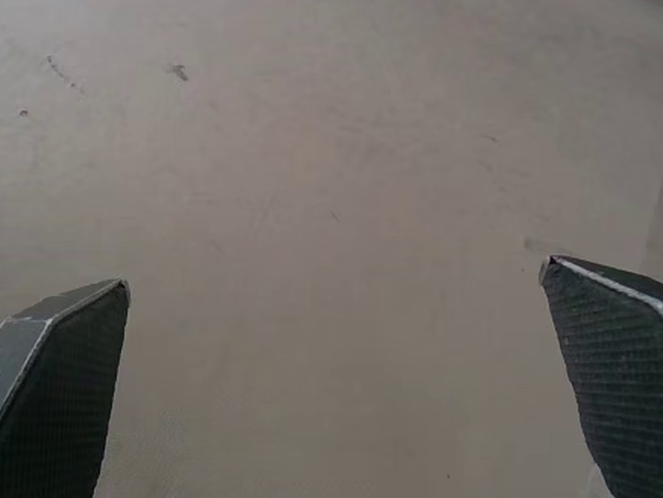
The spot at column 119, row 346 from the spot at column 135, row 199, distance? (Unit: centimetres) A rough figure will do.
6
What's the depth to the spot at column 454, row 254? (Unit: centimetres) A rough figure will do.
18
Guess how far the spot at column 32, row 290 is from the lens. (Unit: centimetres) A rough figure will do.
12
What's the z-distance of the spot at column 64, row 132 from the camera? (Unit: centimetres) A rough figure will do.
16
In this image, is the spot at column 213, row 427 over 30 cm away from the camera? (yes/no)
No.
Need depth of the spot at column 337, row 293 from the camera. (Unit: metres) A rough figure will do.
0.15
